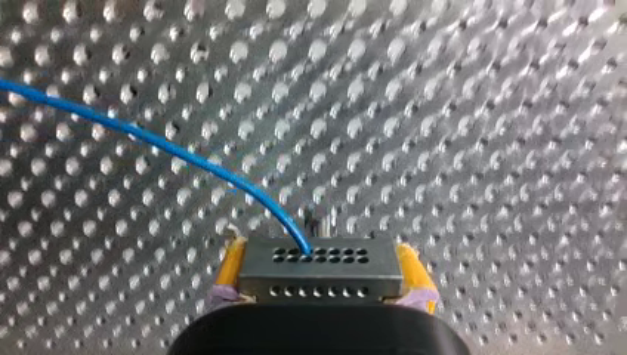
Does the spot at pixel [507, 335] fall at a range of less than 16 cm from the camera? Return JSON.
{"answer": false}

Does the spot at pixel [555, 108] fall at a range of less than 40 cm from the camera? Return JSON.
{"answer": true}

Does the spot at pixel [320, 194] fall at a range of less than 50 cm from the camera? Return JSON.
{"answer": true}

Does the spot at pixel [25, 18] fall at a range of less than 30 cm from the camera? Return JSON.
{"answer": true}

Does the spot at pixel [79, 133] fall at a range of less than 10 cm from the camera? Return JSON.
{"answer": false}

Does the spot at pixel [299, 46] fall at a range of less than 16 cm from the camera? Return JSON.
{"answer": false}

